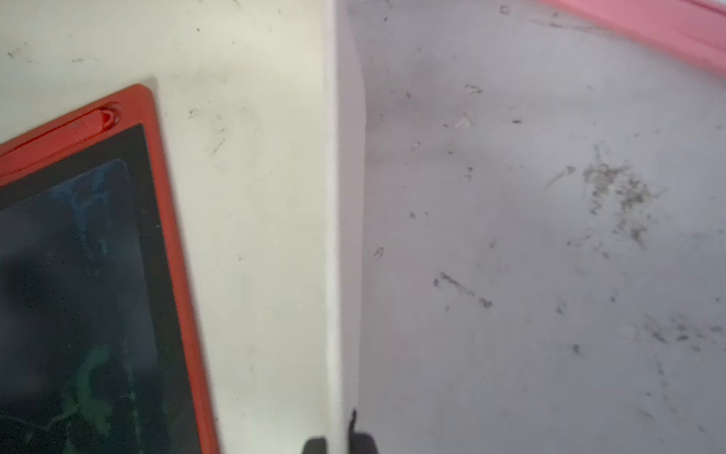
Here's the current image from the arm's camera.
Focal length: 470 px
Relative to the camera, the spot at pixel (455, 200) sits at a depth of 146 millimeters.
In this photo, of the spot at pixel (667, 345) and the spot at pixel (44, 123), the one closer to the camera is the spot at pixel (667, 345).
Going straight from the spot at pixel (44, 123) to the spot at pixel (684, 112) covers 211 millimeters.
